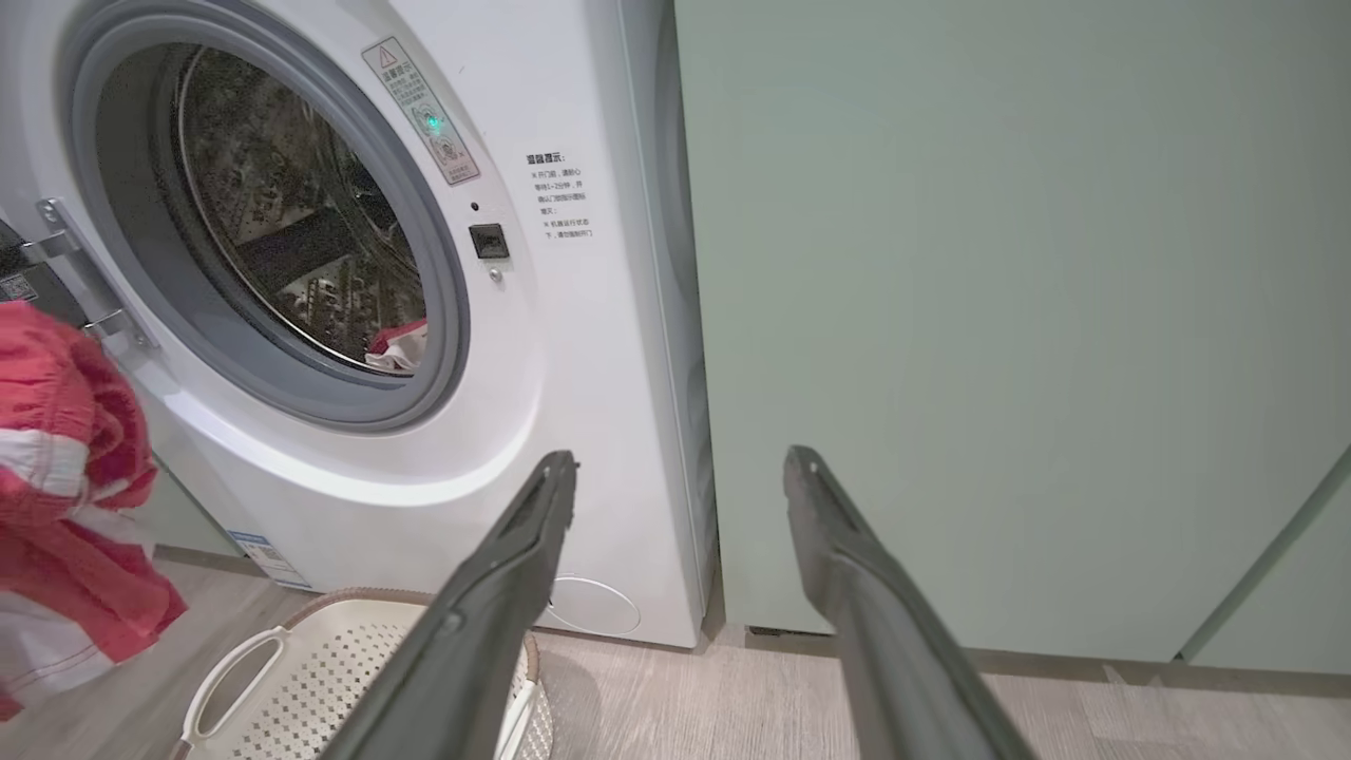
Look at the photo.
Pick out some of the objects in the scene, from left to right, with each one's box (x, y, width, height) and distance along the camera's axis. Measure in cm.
1. white washing machine: [0, 0, 715, 647]; 70.9 cm
2. light green cabinet: [134, 462, 109, 94]; 64.9 cm
3. white laundry basket: [173, 588, 380, 172]; 54.4 cm
4. red and white garment: [365, 319, 62, 53]; 54.8 cm
5. light green cabinet: [677, 0, 674, 660]; 27.6 cm

